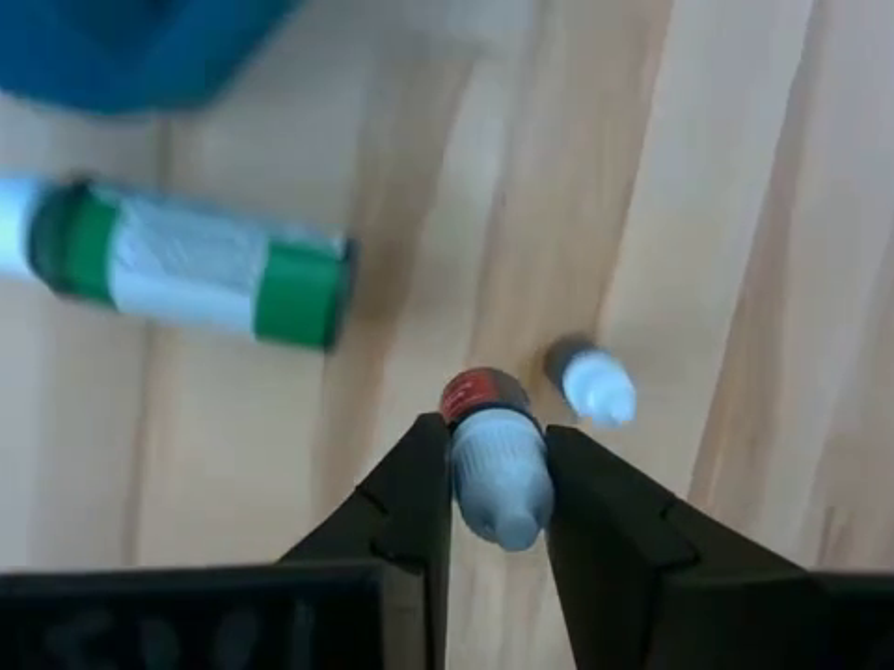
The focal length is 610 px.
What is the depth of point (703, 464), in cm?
21.3
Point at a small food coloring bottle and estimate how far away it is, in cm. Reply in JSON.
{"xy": [496, 479], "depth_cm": 8.7}
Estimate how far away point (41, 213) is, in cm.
14.9
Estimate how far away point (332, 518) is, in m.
0.068
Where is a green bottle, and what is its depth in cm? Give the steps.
Pixel: (153, 265)
Endpoints: (107, 305), (133, 187)
Size in the image = √((133 − 107)² + (305 − 187)²) = 121 px
Actual size ≈ 3.1 cm
Distance from the camera = focal length × actual size / size in the image = 610 × 3.1 / 121 = 15.6 cm
